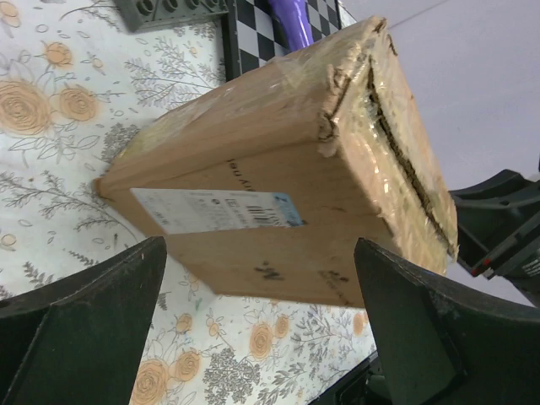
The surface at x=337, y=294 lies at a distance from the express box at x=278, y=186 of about one hundred thirteen millimetres.
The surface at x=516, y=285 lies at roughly three hundred twenty-two millimetres from the camera.
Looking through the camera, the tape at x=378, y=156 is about one hundred sixty-one millimetres away.
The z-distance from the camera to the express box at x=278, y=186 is one hundred sixty-seven millimetres.
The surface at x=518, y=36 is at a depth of six hundred seventy millimetres.
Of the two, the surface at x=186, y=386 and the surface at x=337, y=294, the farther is the surface at x=186, y=386.
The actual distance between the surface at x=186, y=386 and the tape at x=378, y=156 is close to two hundred seventy-three millimetres.
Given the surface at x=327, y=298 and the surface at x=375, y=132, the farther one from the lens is the surface at x=327, y=298.
